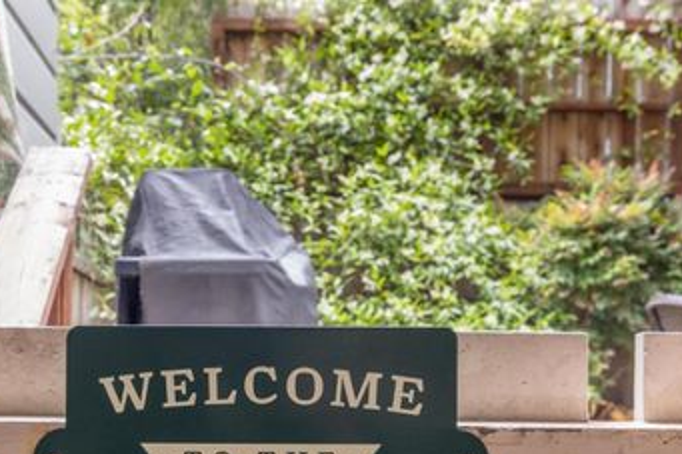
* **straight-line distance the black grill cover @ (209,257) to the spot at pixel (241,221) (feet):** 1.3
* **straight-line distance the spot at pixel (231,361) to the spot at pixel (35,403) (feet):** 1.1
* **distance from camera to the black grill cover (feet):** 15.4
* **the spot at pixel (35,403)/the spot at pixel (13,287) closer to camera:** spot at pixel (35,403)
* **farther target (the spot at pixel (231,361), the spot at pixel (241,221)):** spot at pixel (241,221)
